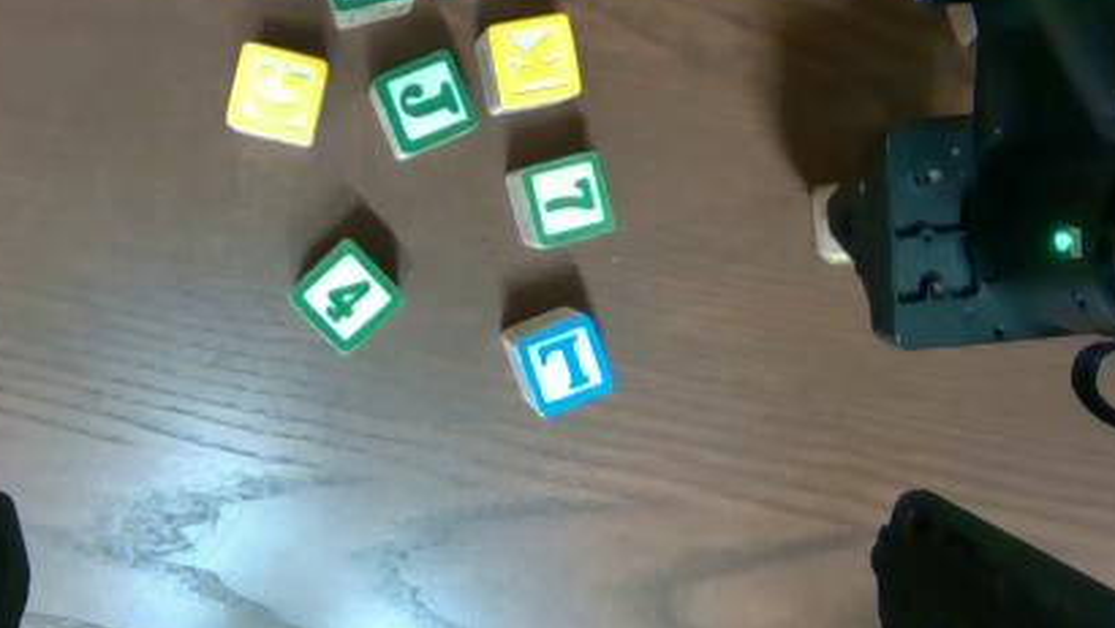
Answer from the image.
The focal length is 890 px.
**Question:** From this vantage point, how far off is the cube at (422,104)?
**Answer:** 0.315 metres.

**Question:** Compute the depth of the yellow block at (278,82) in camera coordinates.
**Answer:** 0.309 metres.

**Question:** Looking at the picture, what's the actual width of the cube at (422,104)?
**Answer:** 0.032 metres.

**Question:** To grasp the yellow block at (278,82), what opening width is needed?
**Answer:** 0.029 metres.

